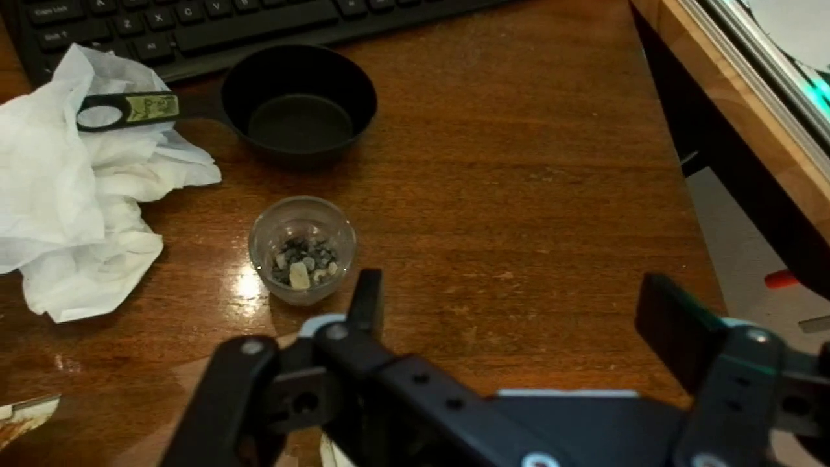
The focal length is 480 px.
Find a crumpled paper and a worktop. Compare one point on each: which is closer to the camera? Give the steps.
Crumpled paper: pixel (97, 194), depth ≈ 24.3 cm
Worktop: pixel (506, 194), depth ≈ 34.3 cm
Comparison: 24.3 < 34.3
Closer to the camera: crumpled paper
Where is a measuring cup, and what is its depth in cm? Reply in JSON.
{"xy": [299, 124], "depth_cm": 32.2}
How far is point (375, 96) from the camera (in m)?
0.303
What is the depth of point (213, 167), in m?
0.289
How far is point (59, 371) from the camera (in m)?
0.242
